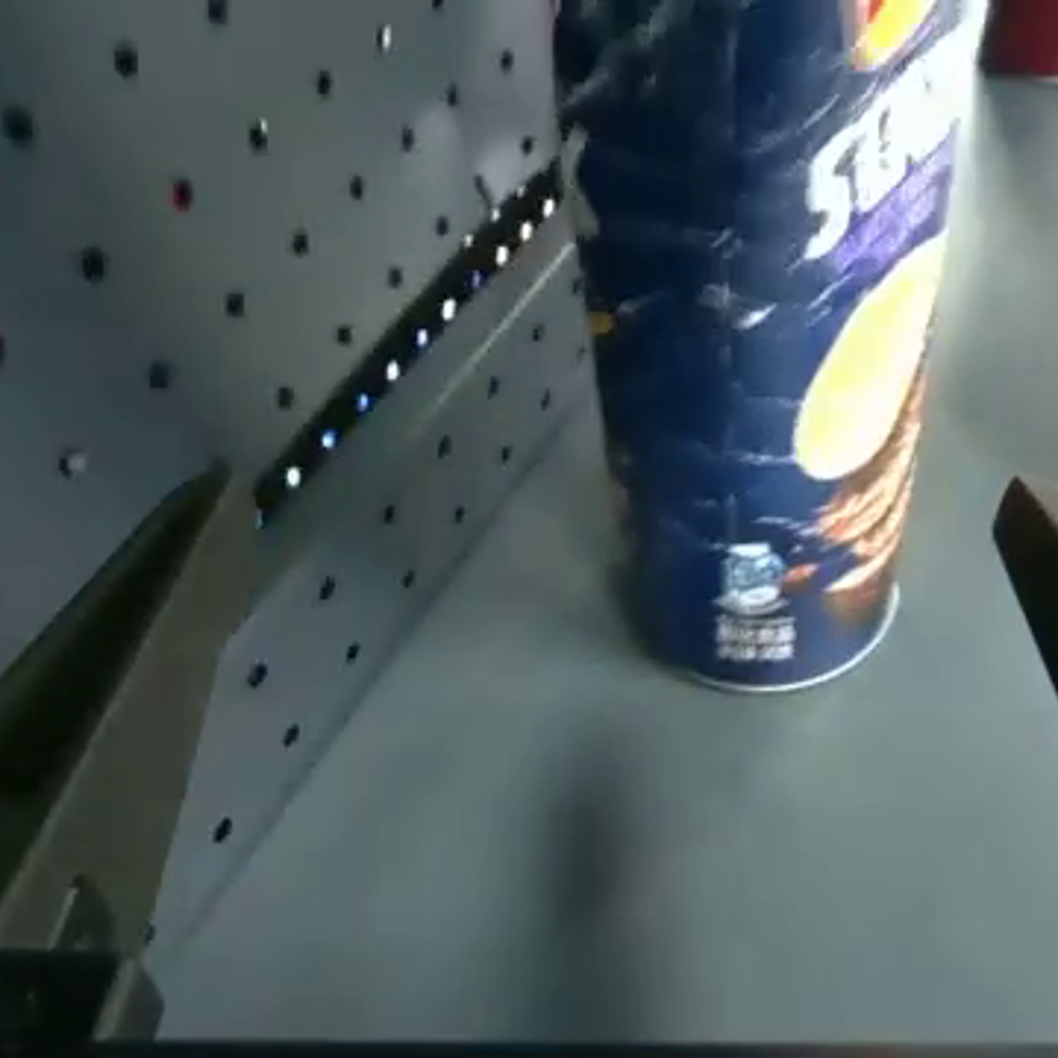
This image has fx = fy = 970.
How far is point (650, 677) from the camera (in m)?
0.225
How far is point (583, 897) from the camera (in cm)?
18.9
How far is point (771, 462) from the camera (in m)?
0.171
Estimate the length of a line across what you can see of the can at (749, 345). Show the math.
True size ≈ 5.7 cm
Edge pixels: (595, 345), (924, 345)
Size in the image = 924 - 595 = 329 px
